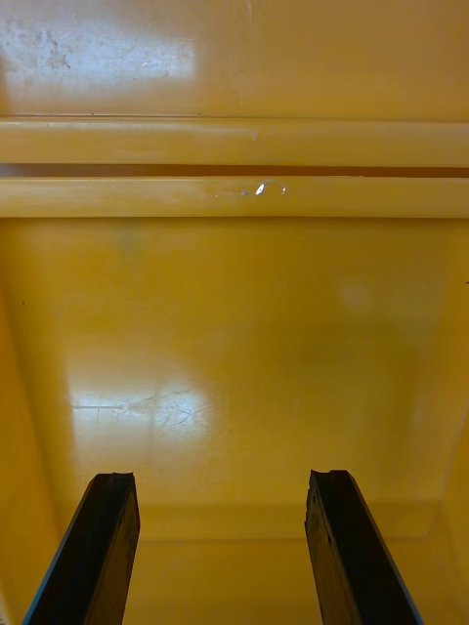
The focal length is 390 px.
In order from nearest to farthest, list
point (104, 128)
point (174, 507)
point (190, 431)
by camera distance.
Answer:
point (104, 128) < point (190, 431) < point (174, 507)

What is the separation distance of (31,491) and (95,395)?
0.080 metres

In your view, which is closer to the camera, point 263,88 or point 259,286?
point 263,88

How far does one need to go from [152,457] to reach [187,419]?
0.136ft

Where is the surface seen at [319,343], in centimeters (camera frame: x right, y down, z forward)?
(5.8, 2.5, 23.8)

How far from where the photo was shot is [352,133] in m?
0.137

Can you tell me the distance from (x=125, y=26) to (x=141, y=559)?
1.166 ft

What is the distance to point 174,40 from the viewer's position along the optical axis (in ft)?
0.583

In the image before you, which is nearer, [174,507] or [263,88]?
[263,88]

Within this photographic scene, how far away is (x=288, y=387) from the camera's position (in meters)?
0.250

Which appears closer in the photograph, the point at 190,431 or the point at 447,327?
the point at 447,327

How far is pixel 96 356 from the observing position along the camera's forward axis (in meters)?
0.239

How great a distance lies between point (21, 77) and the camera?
182 millimetres

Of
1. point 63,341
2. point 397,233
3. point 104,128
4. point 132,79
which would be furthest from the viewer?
point 63,341

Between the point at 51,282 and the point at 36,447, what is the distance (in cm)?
12.0

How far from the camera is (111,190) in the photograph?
0.466 feet

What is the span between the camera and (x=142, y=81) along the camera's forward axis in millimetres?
184

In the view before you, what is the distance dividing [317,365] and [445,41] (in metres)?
0.182

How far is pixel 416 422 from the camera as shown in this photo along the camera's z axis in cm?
26.3

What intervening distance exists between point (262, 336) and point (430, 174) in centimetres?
12.8

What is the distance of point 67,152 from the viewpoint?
14.1 centimetres

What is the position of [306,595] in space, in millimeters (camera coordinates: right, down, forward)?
(61, 221, 287)

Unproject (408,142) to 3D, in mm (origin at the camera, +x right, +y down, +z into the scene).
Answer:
(66, -58, 138)
